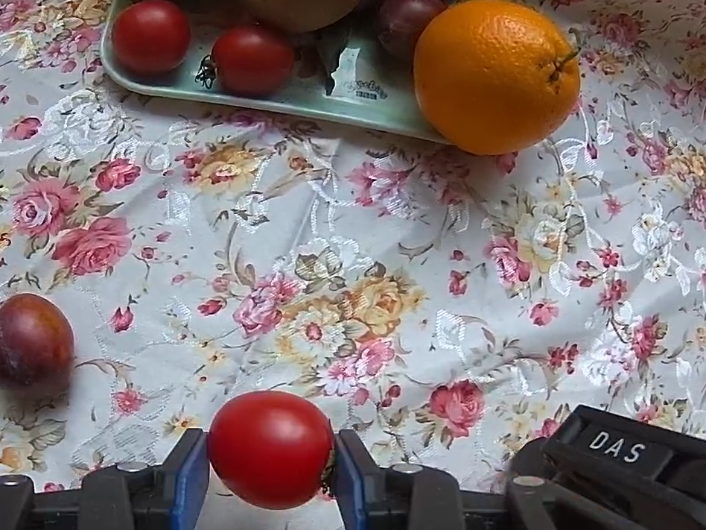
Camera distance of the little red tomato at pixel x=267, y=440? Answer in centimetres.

~13.5 cm

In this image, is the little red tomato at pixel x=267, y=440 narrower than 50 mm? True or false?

true

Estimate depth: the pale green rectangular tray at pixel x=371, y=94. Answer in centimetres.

~23.9 cm

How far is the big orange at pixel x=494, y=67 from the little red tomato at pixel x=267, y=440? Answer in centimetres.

~14.8 cm

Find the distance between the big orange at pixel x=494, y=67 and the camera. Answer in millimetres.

~174 mm

